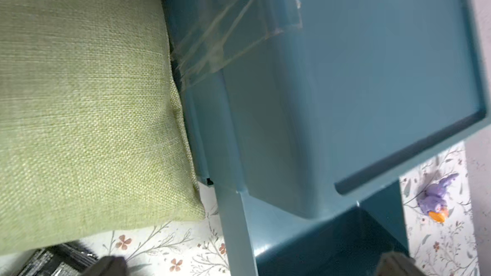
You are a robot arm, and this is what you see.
Q: Suppose the picture is shown in a mirror. Does the green cushion seen at (32, 140) then appear on the left?
A: no
Q: After a vertical flip of this frame, where would the green cushion seen at (32, 140) appear: left or right?
A: left
